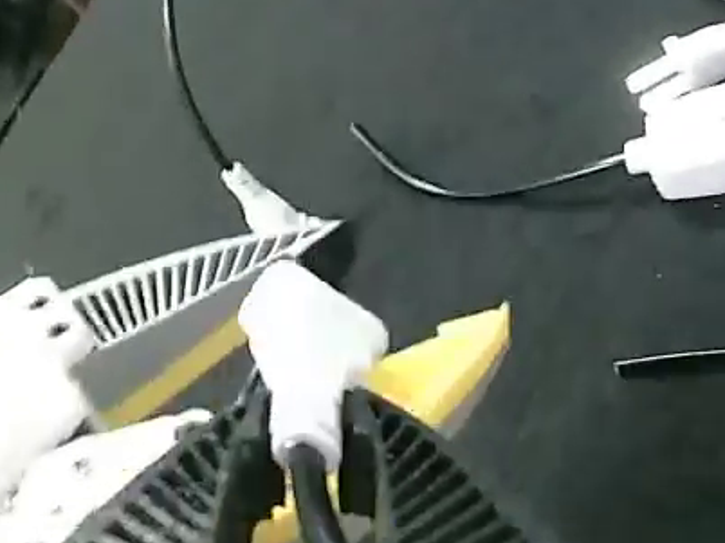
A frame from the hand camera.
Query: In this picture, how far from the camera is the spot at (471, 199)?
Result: 30.1 centimetres
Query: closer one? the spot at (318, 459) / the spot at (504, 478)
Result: The spot at (318, 459)
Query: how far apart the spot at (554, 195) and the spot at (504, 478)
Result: 9.8 centimetres
